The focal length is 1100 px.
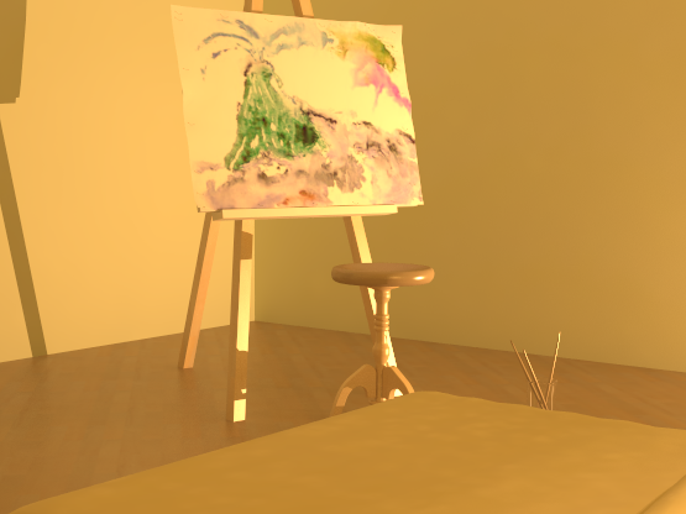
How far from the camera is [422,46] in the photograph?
18.2 feet

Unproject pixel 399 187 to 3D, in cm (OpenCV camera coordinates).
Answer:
(22, -27, 433)

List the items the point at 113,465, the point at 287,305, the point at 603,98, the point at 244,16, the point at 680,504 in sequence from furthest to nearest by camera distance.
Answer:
the point at 287,305, the point at 603,98, the point at 244,16, the point at 113,465, the point at 680,504

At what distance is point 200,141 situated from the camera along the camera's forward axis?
12.5 feet

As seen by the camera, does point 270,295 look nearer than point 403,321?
No

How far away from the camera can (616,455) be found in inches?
71.3

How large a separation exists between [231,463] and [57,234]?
364cm

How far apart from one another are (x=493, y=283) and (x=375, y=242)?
718 millimetres

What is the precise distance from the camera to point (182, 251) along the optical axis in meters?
5.81

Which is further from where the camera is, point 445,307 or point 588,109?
point 445,307

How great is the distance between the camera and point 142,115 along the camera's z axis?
218 inches

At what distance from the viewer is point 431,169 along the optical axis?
5.56m

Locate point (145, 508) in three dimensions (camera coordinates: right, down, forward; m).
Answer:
(-0.27, 0.35, 1.47)

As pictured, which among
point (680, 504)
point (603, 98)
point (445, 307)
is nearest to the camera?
point (680, 504)

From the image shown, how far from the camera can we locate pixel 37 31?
499 cm

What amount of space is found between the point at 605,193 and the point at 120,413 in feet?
7.97

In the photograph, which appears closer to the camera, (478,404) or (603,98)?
(478,404)

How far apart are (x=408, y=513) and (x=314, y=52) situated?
292 centimetres

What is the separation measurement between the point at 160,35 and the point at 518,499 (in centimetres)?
447

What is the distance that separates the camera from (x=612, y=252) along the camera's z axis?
198 inches

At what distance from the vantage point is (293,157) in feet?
13.2

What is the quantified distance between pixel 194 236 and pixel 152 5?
1210 millimetres

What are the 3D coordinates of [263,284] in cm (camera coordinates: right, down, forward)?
(-45, 16, 627)
